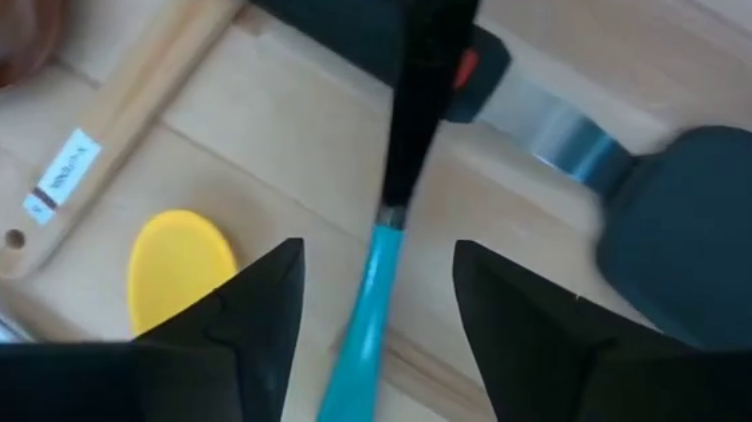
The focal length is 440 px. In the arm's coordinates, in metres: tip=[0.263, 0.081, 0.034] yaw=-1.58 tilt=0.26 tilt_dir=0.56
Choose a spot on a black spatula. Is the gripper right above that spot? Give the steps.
Black spatula: pixel (688, 227)
Where the gripper would land: (385, 232)
Gap right in the picture: about 0.099 m
Gap up in the picture: about 0.000 m
Picture right, in the arm's axes = (cos(yaw), sin(yaw)) = (cos(-1.58), sin(-1.58)) = (-0.009, -1.000)
Picture up, in the arm's axes = (-sin(yaw), cos(yaw)) = (1.000, -0.009)
Move = gap right * picture right + gap up * picture up = 0.099 * (-0.009, -1.000) + 0.000 * (1.000, -0.009) = (-0.001, -0.099) m
Goal = tip + move = (0.263, 0.081) + (-0.001, -0.099) = (0.262, -0.018) m
Length of the move = sqrt((-0.001)^2 + (-0.099)^2) = 0.099 m
Lined up (within 0.02 m)? 0.099 >= 0.02, so no
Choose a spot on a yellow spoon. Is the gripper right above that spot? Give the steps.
Yellow spoon: pixel (181, 261)
Where the gripper would land: (385, 232)
Gap right in the picture: about -0.073 m
Gap up in the picture: about -0.017 m
Picture right, in the arm's axes = (cos(yaw), sin(yaw)) = (cos(-1.58), sin(-1.58)) = (-0.009, -1.000)
Picture up, in the arm's axes = (-sin(yaw), cos(yaw)) = (1.000, -0.009)
Move = gap right * picture right + gap up * picture up = -0.073 * (-0.009, -1.000) + (-0.017) * (1.000, -0.009) = (-0.016, 0.073) m
Goal = tip + move = (0.263, 0.081) + (-0.016, 0.073) = (0.247, 0.154) m
Length of the move = sqrt((-0.016)^2 + 0.073^2) = 0.075 m
Lined up (within 0.02 m)? 0.075 >= 0.02, so no
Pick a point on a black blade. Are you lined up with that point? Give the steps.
Black blade: pixel (426, 62)
Where the gripper would land: (385, 232)
Gap right in the picture: about 0.012 m
Gap up in the picture: about 0.050 m
Picture right, in the arm's axes = (cos(yaw), sin(yaw)) = (cos(-1.58), sin(-1.58)) = (-0.009, -1.000)
Picture up, in the arm's axes = (-sin(yaw), cos(yaw)) = (1.000, -0.009)
Move = gap right * picture right + gap up * picture up = 0.012 * (-0.009, -1.000) + 0.050 * (1.000, -0.009) = (0.050, -0.012) m
Goal = tip + move = (0.263, 0.081) + (0.050, -0.012) = (0.313, 0.069) m
Length of the move = sqrt(0.050^2 + (-0.012)^2) = 0.051 m
Lined up (within 0.02 m)? 0.051 >= 0.02, so no
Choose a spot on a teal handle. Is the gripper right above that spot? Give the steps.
Teal handle: pixel (359, 322)
Where the gripper would land: (385, 232)
Gap right in the picture: about -0.008 m
Gap up in the picture: about -0.035 m
Picture right, in the arm's axes = (cos(yaw), sin(yaw)) = (cos(-1.58), sin(-1.58)) = (-0.009, -1.000)
Picture up, in the arm's axes = (-sin(yaw), cos(yaw)) = (1.000, -0.009)
Move = gap right * picture right + gap up * picture up = -0.008 * (-0.009, -1.000) + (-0.035) * (1.000, -0.009) = (-0.035, 0.008) m
Goal = tip + move = (0.263, 0.081) + (-0.035, 0.008) = (0.228, 0.089) m
Length of the move = sqrt((-0.035)^2 + 0.008^2) = 0.036 m
Lined up (within 0.02 m)? 0.036 >= 0.02, so no
